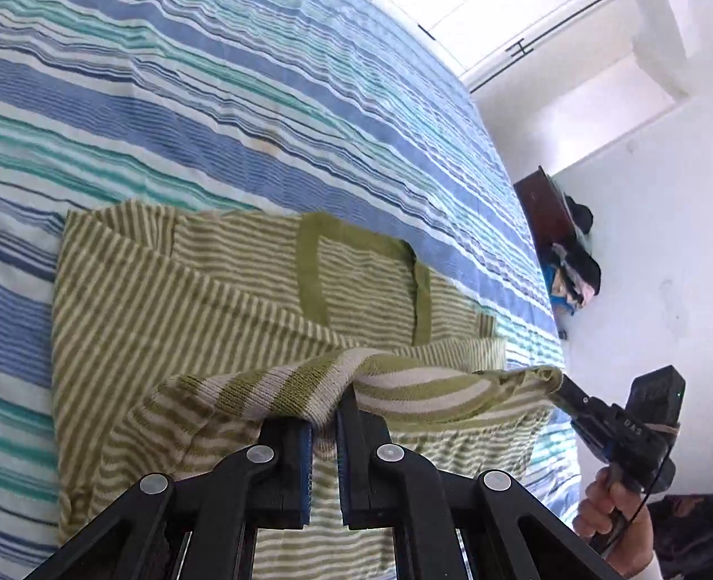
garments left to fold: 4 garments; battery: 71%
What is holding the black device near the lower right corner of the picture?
A person's hand
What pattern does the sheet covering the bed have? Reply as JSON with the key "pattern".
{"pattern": "striped"}
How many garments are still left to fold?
4 garments
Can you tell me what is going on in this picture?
A green and white striped garment is being held up by black grippers over a bed with a blue, white and turquoise striped sheet.
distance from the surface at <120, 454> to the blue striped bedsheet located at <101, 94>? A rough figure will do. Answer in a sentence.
That's roughly 28 cm.
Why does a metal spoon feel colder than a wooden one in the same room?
Metal conducts heat away from your hand faster than wood does.
